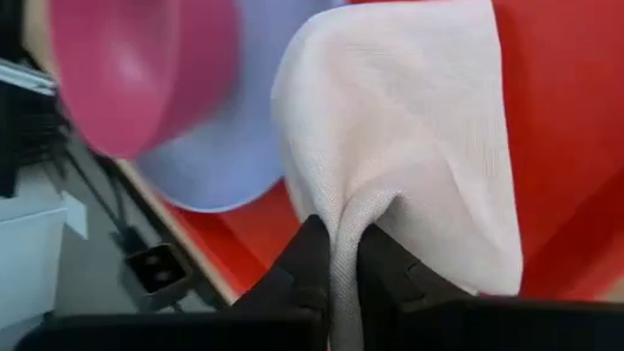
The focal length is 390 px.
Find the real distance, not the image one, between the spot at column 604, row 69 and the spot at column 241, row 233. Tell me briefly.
approx 236 mm
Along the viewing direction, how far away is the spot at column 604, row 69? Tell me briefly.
149 mm, roughly.
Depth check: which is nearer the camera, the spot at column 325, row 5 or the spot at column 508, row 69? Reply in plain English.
The spot at column 508, row 69, by the look of it.
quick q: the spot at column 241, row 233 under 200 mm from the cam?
no
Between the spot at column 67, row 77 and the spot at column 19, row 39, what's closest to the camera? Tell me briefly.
Looks like the spot at column 67, row 77.
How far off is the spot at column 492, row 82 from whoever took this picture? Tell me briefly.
Estimated at 148 mm.
